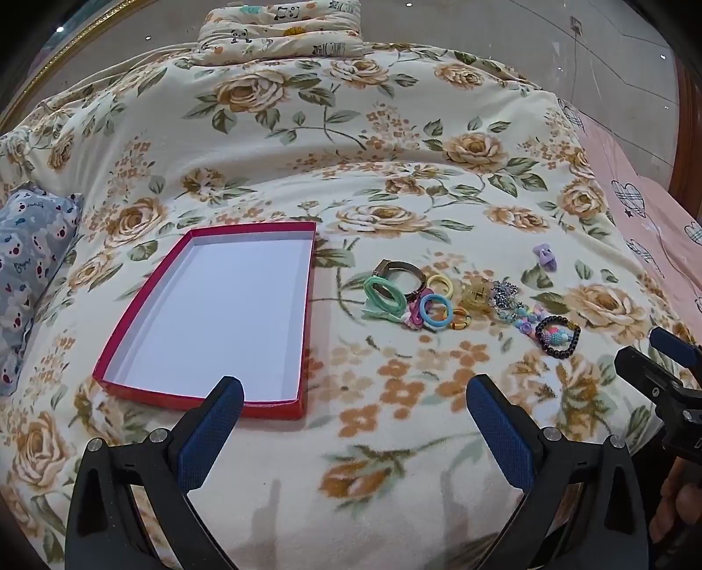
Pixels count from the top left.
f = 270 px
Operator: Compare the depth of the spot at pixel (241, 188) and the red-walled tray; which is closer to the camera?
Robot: The red-walled tray.
